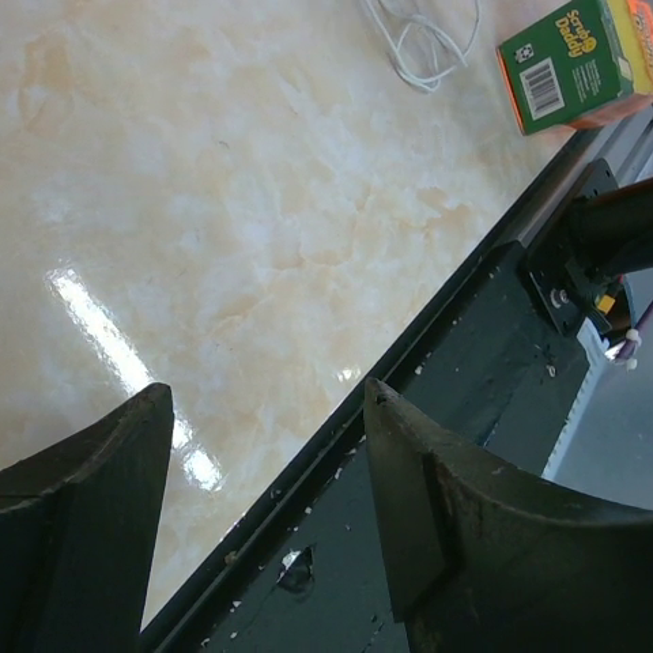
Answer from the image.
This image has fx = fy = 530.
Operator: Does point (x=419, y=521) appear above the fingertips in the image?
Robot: no
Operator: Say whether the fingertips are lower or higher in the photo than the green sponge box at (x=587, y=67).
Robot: lower
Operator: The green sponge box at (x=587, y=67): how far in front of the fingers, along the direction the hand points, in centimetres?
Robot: 28.1
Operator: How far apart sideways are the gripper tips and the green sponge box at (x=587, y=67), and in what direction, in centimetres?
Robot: right 21.3
